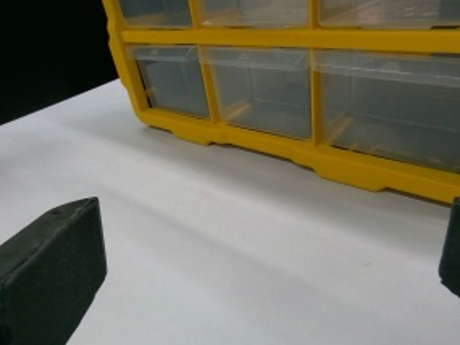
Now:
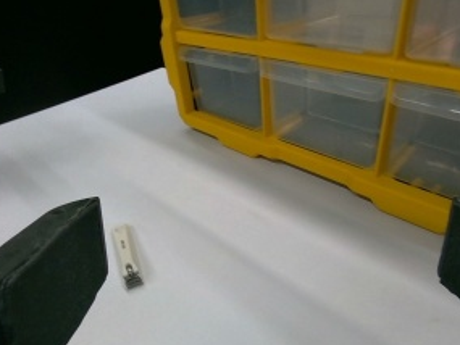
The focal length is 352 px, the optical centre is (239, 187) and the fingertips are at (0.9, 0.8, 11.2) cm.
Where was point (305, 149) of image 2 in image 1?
[251, 129]
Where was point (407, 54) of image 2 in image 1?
[321, 22]
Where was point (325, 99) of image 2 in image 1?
[272, 85]
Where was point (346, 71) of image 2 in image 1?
[273, 47]
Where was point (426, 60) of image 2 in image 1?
[339, 26]
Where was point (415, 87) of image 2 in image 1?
[333, 53]
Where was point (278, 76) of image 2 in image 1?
[215, 60]
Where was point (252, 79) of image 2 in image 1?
[195, 69]
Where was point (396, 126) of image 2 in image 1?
[324, 93]
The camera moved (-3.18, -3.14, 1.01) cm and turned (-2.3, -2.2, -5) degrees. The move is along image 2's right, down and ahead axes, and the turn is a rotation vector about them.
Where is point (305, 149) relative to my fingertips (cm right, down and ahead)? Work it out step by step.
Match in image 1: (251, 129)
Lens distortion: small
With the camera's turn undone = (251, 129) rotated by (2.3, 2.2, 5) degrees = (270, 116)
Disparity in x = 270 - 305 = -35 px
Pixels from centre = 270 - 239 = 31 px
Depth = (focal length · move right - pixels from centre · move ahead) / disparity = (352 · (-3.18) - 31 · 1.01) / (-35) = (-1119.36 - 31.31) / (-35) = -1150.67 / (-35) = 32.9 cm
Right of the camera = (x - centre x) · depth / focal length = (305 - 239) · 32.9 / 352 = 6.2 cm
Down from the camera = (y - centre y) · depth / focal length = (149 - 187) · 32.9 / 352 = -3.6 cm
Offset = (right, down, depth) - fingertips = (6.2, -3.6, 32.9) - (0.9, 0.8, 11.2) = (5.3, -4.4, 21.7) cm
Between the fingers? no
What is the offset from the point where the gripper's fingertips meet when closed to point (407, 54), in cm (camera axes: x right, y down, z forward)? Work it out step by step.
Match in image 1: (321, 22)
Lens distortion: small
With the camera's turn undone = (321, 22) rotated by (2.3, 2.2, 5) degrees = (352, 11)
Disparity in x = 352 - 407 = -55 px
Pixels from centre = 352 - 239 = 113 px
Depth = (focal length · move right - pixels from centre · move ahead) / disparity = (352 · (-3.18) - 113 · 1.01) / (-55) = (-1119.36 - 114.13) / (-55) = -1233.49 / (-55) = 22.4 cm
Right of the camera ≈ 10.8 cm
Down from the camera ≈ -8.6 cm
Offset = (right, down, depth) - fingertips = (10.8, -8.6, 22.4) - (0.9, 0.8, 11.2) = (9.9, -9.4, 11.2) cm
Between the fingers? no
